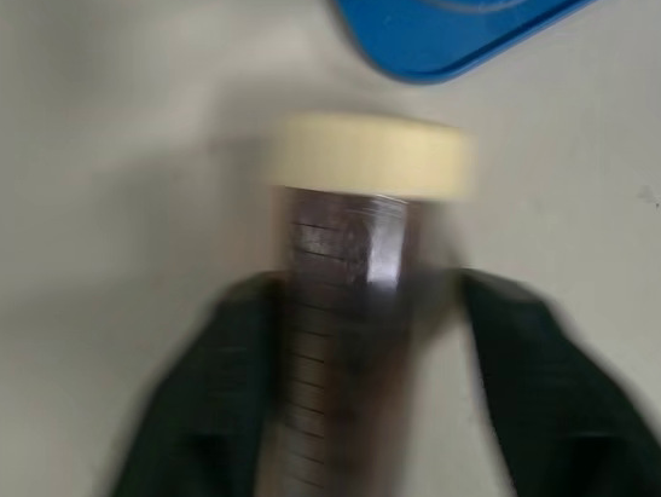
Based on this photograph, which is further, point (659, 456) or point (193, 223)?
point (193, 223)

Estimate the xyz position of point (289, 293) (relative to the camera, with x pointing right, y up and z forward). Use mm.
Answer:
(-8, -8, 90)

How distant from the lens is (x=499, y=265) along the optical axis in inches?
3.94

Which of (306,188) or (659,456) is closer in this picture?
(659,456)

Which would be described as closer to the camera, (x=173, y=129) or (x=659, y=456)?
(x=659, y=456)

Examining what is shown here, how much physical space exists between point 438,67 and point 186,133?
0.054 m

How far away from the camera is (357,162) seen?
8.1 cm

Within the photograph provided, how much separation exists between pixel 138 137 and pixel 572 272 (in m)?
0.098

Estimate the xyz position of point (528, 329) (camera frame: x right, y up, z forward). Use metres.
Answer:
(0.032, -0.013, 0.078)

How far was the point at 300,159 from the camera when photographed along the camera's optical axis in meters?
0.085

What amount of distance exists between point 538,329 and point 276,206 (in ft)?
0.178

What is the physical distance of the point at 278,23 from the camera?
0.099 metres

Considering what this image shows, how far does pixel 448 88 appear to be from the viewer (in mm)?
98

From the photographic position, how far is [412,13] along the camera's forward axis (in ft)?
0.305

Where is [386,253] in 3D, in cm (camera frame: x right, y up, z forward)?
(1.0, -0.1, 8.6)

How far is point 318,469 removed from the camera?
8.8 cm

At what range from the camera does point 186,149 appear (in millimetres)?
102

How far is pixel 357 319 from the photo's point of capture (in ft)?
0.280

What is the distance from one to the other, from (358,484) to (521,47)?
0.300 feet

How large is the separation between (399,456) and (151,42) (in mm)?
99
